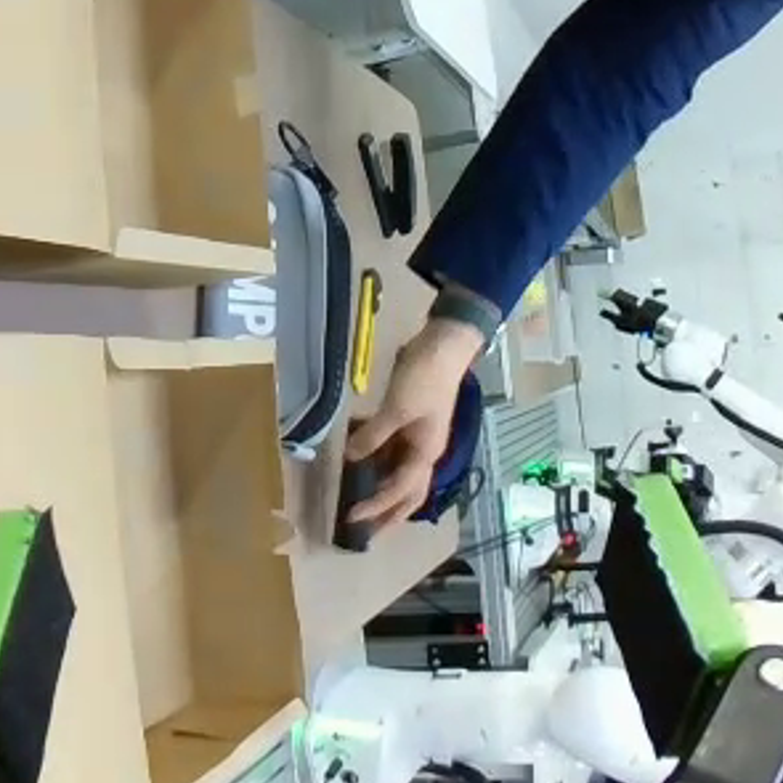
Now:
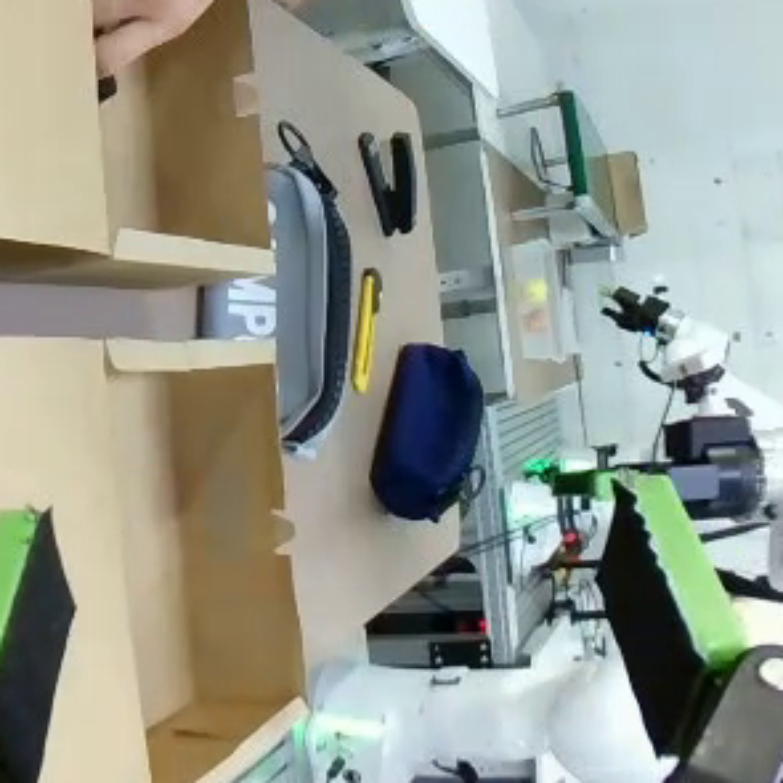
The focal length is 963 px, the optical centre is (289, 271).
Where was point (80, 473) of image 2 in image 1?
[80, 473]
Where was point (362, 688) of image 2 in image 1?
[360, 690]
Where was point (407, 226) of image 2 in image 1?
[406, 228]
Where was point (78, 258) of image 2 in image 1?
[79, 257]
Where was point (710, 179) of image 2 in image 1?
[708, 182]
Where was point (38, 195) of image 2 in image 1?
[39, 192]
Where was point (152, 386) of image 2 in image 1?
[152, 384]
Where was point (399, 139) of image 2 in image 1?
[399, 140]
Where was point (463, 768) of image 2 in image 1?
[459, 770]
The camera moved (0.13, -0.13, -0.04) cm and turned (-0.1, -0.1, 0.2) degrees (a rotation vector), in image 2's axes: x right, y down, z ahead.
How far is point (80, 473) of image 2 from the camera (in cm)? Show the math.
Same point in image 1: (80, 473)
Lens distortion: small
Without the rotation = (80, 473) rotated by (0.1, 0.1, -0.2) degrees = (83, 472)
Parallax in x = 83 - 80 = 3 px, too small to triangulate
Depth: about 39.9 cm
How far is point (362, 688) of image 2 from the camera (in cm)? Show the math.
Same point in image 1: (360, 690)
Lens distortion: too large to triangulate
Depth: about 105.9 cm
